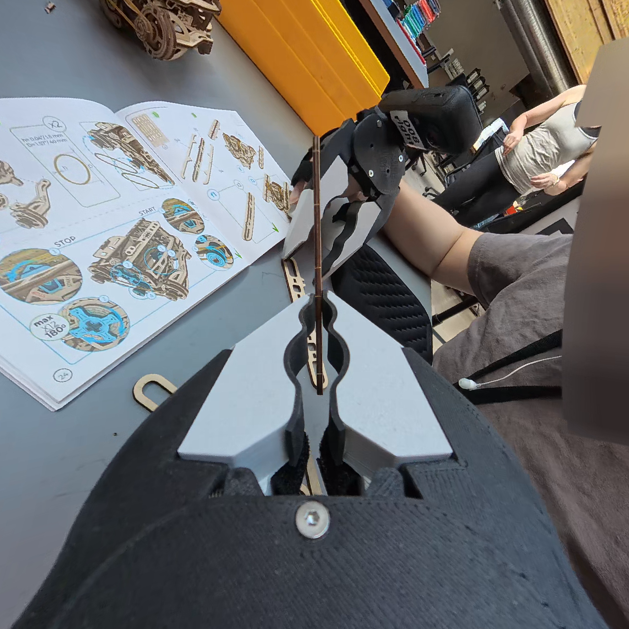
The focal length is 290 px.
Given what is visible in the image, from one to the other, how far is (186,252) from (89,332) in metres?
0.077

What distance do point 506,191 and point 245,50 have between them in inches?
93.70

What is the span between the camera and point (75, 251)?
155mm

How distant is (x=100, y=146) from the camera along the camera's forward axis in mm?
184

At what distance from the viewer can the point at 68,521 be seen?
116mm

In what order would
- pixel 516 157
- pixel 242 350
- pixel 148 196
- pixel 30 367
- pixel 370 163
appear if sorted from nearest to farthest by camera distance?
pixel 242 350 < pixel 30 367 < pixel 148 196 < pixel 370 163 < pixel 516 157

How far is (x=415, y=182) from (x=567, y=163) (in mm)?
2321

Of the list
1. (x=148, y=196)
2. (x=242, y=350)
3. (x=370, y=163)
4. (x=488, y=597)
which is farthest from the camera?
(x=370, y=163)

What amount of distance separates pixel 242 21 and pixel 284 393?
0.500 m

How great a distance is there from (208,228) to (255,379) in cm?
17.2

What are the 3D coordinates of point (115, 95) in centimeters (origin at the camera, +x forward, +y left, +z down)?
(22.3, 14.9, -16.3)

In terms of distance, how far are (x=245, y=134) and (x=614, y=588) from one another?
47.4 cm

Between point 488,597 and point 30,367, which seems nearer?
point 488,597

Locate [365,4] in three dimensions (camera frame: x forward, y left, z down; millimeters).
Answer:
(1205, -211, -1273)

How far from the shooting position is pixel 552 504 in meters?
0.215

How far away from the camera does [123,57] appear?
24.5 centimetres

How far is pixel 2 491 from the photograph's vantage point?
0.108 m

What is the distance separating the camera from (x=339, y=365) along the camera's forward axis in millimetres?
101

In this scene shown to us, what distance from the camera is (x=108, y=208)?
17.4 cm

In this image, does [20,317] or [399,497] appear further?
[20,317]

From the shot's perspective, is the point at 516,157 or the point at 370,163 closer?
the point at 370,163

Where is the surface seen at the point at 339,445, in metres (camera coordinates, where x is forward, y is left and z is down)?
(0.075, -0.007, 0.035)

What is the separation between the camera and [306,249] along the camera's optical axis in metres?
0.308
